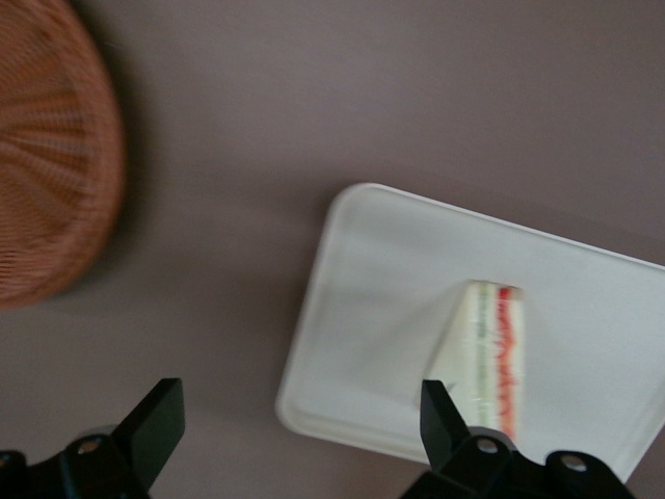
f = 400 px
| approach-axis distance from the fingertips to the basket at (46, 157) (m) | 0.187 |
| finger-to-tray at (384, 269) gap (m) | 0.213 |
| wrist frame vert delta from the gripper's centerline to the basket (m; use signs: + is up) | 0.103 |
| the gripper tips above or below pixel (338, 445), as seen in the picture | above |
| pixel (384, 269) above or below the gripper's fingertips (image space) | above |
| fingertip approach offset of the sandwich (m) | 0.155 |
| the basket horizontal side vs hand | left |
